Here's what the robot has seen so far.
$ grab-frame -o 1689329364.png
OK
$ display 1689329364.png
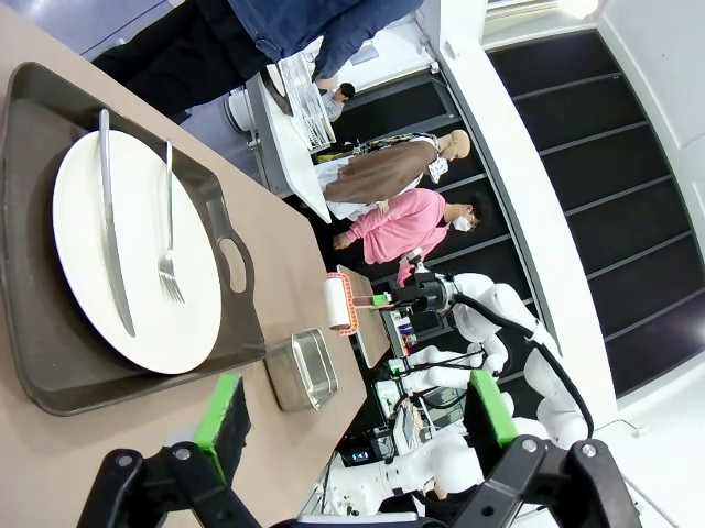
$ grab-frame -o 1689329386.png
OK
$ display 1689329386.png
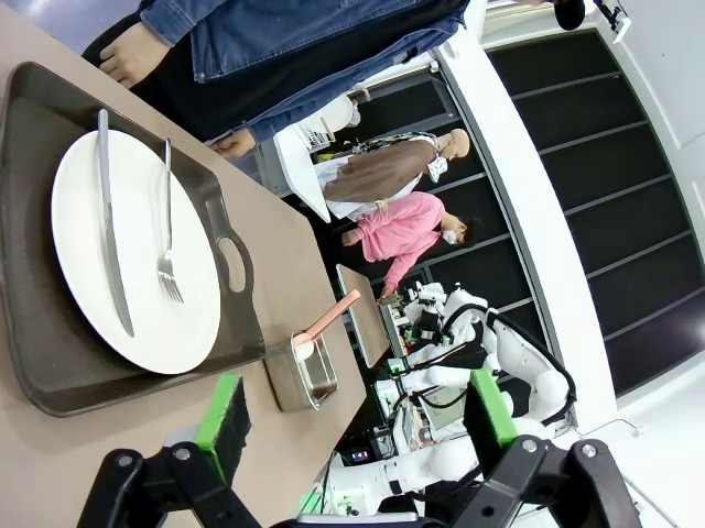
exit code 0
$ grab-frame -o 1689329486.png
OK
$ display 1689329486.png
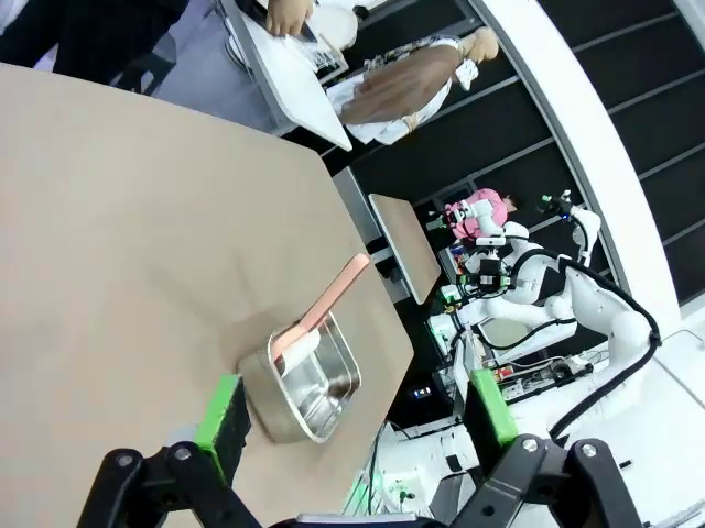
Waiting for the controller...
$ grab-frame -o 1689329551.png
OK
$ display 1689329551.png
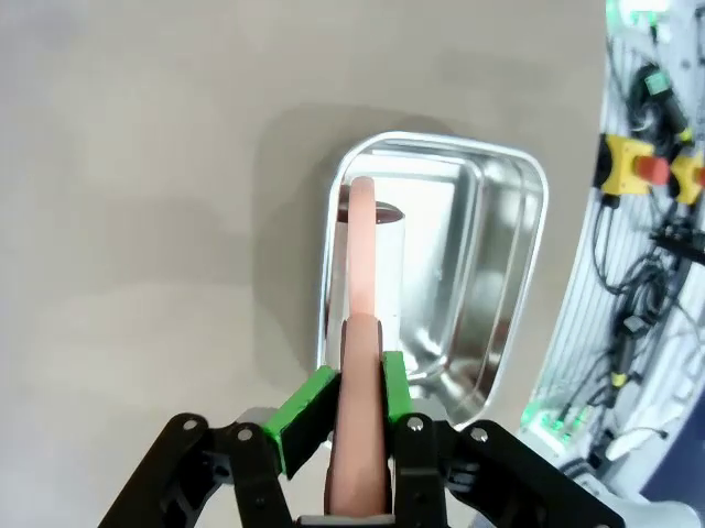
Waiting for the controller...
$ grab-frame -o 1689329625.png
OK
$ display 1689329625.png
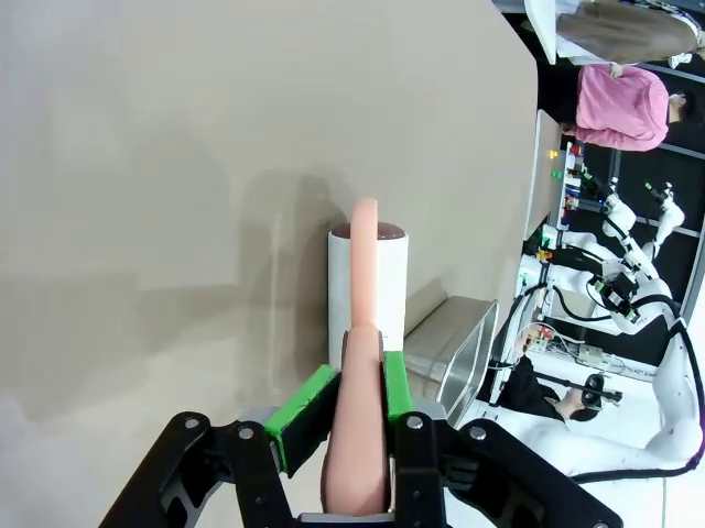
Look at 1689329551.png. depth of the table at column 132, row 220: 0.19 m
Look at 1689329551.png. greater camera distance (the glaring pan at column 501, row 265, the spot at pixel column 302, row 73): the glaring pan at column 501, row 265
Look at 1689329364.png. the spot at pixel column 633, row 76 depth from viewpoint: 4.09 m
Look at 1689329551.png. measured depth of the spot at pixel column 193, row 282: 0.22 m
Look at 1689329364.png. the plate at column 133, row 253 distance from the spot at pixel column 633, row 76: 6.16 m
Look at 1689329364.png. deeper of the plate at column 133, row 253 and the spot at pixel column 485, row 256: the spot at pixel column 485, row 256
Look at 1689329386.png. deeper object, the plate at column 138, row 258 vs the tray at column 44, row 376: the plate
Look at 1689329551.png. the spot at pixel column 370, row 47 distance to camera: 0.20 m
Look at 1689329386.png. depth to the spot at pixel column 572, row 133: 4.41 m
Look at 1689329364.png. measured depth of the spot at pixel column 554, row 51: 4.55 m
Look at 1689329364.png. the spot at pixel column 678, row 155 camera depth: 3.81 m
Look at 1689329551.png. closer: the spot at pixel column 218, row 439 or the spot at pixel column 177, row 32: the spot at pixel column 218, row 439
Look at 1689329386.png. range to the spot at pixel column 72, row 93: 0.28 m
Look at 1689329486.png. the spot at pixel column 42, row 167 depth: 0.27 m
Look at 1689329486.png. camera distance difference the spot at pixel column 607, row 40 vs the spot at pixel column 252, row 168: 2.75 m
